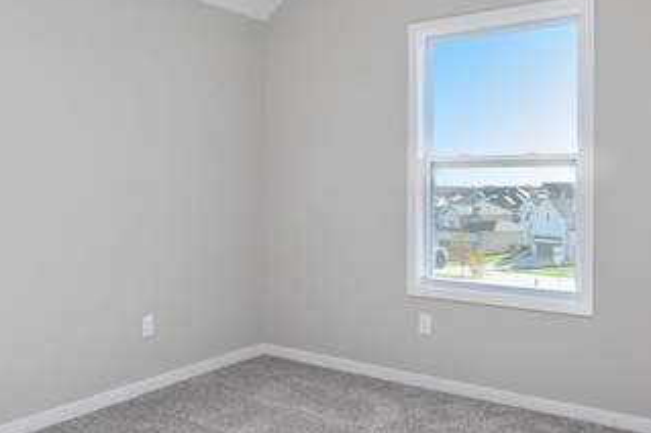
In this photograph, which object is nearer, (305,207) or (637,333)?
(637,333)

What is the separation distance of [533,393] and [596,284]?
2.32 feet

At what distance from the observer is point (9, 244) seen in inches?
123

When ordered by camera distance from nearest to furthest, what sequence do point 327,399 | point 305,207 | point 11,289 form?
point 11,289, point 327,399, point 305,207

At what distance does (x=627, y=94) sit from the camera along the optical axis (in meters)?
3.44

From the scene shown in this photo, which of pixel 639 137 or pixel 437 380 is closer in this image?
pixel 639 137

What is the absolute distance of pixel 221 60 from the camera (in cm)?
438

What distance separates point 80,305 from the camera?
3504 mm

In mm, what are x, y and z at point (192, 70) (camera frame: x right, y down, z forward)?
(-858, -940, 4147)

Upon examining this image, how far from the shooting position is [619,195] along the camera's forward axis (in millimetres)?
3495

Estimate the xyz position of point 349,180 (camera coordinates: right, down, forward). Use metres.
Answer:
(0.15, -0.24, 4.40)

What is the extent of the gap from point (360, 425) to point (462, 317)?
3.10 feet

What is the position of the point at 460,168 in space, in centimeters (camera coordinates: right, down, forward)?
(80, -30, 406)

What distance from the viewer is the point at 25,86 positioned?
3147mm

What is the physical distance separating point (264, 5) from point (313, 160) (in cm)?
115

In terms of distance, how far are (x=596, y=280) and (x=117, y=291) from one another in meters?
2.61

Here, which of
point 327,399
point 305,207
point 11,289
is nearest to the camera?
point 11,289

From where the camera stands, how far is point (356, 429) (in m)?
3.44

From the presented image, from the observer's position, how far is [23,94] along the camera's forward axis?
314 cm

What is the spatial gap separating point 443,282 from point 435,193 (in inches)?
21.8

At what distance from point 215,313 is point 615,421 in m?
2.43

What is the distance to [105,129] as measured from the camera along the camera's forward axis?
359 centimetres

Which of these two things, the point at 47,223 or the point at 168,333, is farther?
the point at 168,333
